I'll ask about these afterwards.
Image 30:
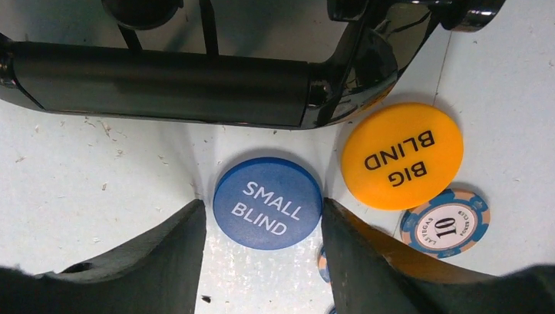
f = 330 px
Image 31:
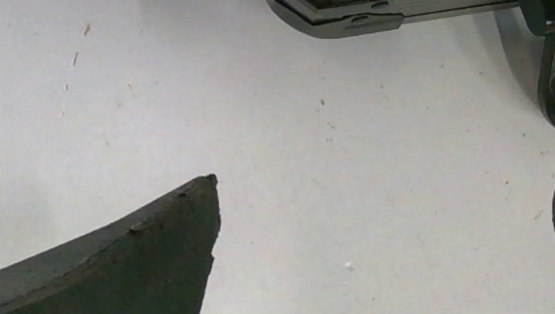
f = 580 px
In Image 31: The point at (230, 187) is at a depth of 22 cm.
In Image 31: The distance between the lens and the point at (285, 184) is 22 cm.
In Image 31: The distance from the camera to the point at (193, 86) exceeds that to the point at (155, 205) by 9 cm.
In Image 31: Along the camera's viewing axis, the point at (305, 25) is 20 cm out.
